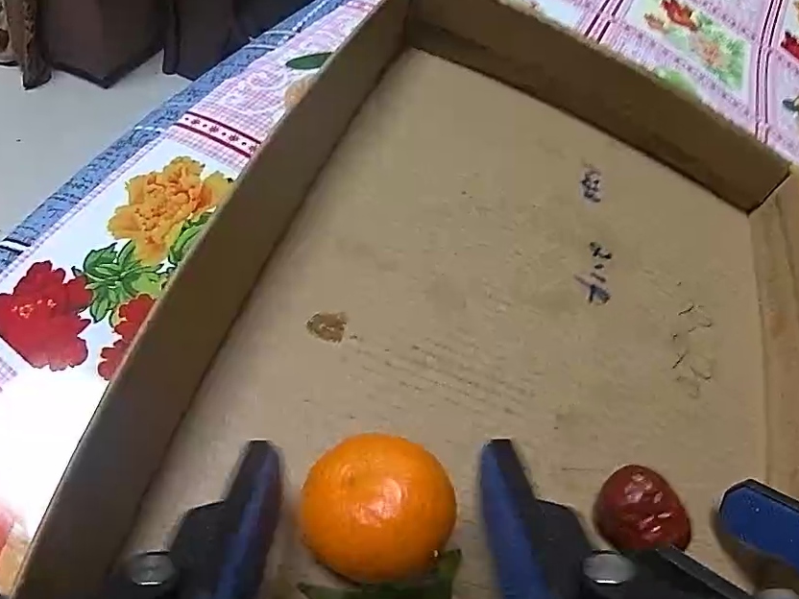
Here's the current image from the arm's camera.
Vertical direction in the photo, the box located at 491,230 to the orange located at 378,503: down.
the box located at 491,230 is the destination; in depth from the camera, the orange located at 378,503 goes farther
